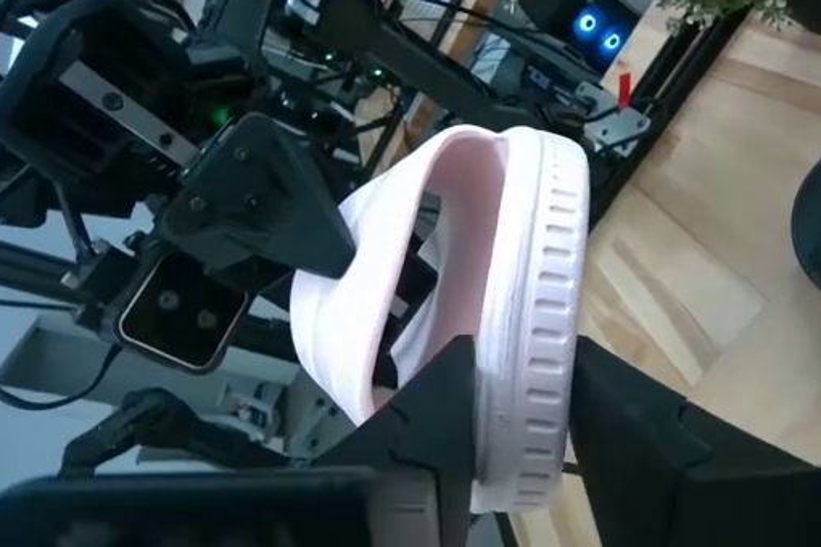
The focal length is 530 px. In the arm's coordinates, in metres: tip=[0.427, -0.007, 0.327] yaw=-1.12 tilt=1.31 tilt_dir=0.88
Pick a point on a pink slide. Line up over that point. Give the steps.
Pink slide: pixel (504, 248)
Where the gripper would land: right of the picture
Offset right in the picture ~ 0.017 m, ignoring height (the point only appears left of the landing spot because of the viewpoint)
Offset up in the picture ~ 0.007 m
Picture right, in the arm's axes = (cos(yaw), sin(yaw)) = (cos(-1.12), sin(-1.12)) = (0.436, -0.900)
Picture up, in the arm's axes = (-sin(yaw), cos(yaw)) = (0.900, 0.436)
Move = offset right * picture right + offset up * picture up = 0.017 * (0.436, -0.900) + 0.007 * (0.900, 0.436) = (0.014, -0.012) m
Target = tip + move = (0.427, -0.007) + (0.014, -0.012) = (0.441, -0.019) m
Distance to move = sqrt(0.014**2 + (-0.012)**2) = 0.018 m
Lined up already (within 0.02 m)? 0.018 < 0.02, so yes
